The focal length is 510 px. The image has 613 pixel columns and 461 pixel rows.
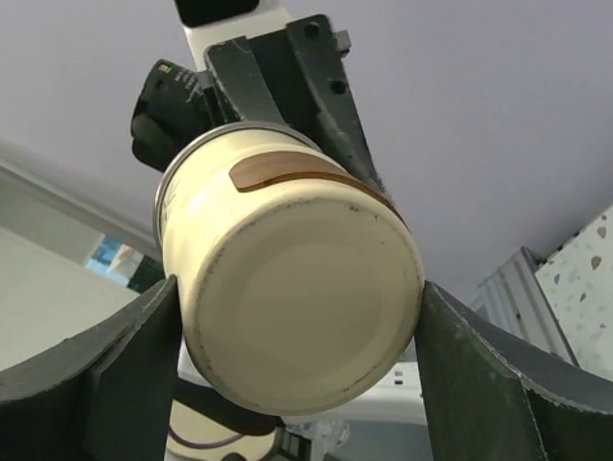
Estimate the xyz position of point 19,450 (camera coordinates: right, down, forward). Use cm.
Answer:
(-3.7, 2.8, 6.4)

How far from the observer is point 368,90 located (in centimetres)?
64.0

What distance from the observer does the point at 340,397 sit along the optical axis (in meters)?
0.139

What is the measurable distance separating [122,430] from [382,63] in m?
0.589

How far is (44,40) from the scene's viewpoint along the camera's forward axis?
0.623 m

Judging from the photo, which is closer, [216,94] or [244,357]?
[244,357]

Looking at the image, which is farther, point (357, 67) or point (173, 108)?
point (357, 67)

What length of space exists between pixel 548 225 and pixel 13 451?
0.780 m

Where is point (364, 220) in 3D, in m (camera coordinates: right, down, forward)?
(0.014, -0.002, 0.123)

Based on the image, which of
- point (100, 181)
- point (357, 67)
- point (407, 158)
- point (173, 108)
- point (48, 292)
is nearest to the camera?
point (173, 108)

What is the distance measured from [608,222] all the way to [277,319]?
65.7 cm

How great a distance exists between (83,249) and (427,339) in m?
3.127

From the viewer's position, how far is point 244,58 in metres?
0.230

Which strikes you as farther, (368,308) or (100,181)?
(100,181)

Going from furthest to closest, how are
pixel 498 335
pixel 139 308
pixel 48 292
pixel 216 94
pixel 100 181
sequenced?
pixel 48 292 → pixel 100 181 → pixel 216 94 → pixel 139 308 → pixel 498 335

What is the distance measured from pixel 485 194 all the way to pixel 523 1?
25.5 cm

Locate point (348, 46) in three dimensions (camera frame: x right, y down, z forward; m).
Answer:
(0.021, -0.095, 0.261)

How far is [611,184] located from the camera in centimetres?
68.8

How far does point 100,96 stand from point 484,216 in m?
0.557

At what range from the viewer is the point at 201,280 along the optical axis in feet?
0.389

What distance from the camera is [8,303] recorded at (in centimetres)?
251.1

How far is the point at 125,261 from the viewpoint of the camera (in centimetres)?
305.0

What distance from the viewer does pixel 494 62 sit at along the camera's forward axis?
609 millimetres
